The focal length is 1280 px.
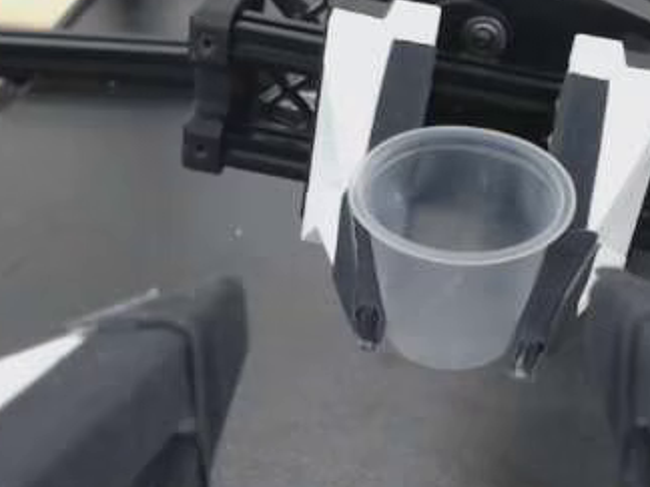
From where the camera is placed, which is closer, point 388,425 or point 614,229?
point 614,229

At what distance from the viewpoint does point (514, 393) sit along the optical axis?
486 millimetres

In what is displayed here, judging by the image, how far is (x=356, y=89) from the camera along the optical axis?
28.1 cm

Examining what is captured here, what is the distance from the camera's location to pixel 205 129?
1.027ft

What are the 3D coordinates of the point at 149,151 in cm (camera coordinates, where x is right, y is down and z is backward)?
(-8.9, -4.7, -65.6)

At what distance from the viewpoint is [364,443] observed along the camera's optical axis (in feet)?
1.527

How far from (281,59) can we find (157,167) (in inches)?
13.62

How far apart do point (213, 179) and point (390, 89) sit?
0.356 meters

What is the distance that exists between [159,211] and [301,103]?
0.297m

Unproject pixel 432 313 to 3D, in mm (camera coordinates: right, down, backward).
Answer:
(20, 13, -234)

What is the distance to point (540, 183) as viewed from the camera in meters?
0.236

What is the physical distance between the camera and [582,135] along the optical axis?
273 millimetres

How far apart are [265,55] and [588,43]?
0.075 metres

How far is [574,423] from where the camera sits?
1.541ft

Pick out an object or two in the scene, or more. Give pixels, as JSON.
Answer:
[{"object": "cup", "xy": [462, 247]}]

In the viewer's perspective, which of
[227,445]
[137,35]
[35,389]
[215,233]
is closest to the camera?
[35,389]

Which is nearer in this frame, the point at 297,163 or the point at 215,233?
the point at 297,163

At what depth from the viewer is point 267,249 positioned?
0.577 meters
